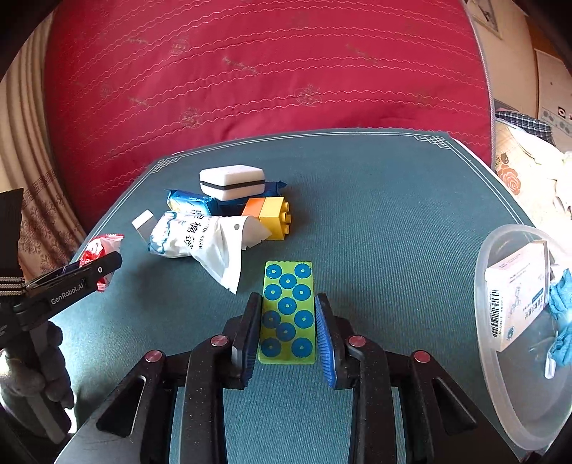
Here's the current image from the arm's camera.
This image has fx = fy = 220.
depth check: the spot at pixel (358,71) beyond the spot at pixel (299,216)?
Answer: Yes.
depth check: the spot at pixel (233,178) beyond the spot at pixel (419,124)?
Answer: No.
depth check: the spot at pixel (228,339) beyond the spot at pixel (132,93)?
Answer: No.
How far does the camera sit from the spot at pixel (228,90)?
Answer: 447 millimetres, roughly.
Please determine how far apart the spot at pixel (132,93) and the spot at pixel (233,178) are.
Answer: They're about 577 millimetres apart.
